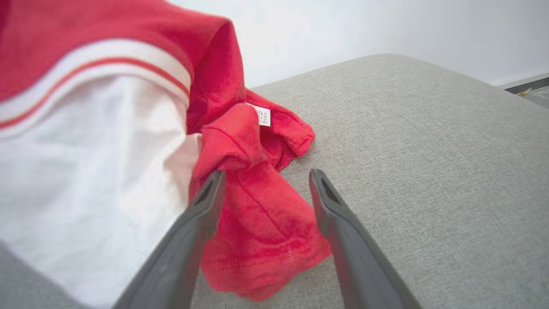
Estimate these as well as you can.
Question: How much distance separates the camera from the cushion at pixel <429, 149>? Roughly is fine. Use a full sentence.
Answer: The z-distance from the camera to the cushion at pixel <429, 149> is 196 mm.

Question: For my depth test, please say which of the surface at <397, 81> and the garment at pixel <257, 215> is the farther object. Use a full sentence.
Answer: Of the surface at <397, 81> and the garment at pixel <257, 215>, the one sitting further away is the surface at <397, 81>.

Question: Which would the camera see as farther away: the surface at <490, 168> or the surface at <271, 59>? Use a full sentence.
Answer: Between the surface at <490, 168> and the surface at <271, 59>, the one lying at greater depth is the surface at <271, 59>.

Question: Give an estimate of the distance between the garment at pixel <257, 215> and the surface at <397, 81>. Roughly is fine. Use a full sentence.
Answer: A straight line from the garment at pixel <257, 215> to the surface at <397, 81> would be 304 mm long.

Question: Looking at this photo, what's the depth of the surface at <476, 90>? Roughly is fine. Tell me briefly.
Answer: The surface at <476, 90> sits 253 mm from the camera.

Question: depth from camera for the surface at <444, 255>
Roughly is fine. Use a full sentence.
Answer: The estimated depth of the surface at <444, 255> from the camera is 138 mm.

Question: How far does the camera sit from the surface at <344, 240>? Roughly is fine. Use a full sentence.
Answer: The image puts the surface at <344, 240> at a depth of 73 mm.

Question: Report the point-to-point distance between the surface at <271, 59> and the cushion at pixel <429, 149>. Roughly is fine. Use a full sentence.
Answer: Measured point to point, the surface at <271, 59> and the cushion at pixel <429, 149> are 487 mm apart.

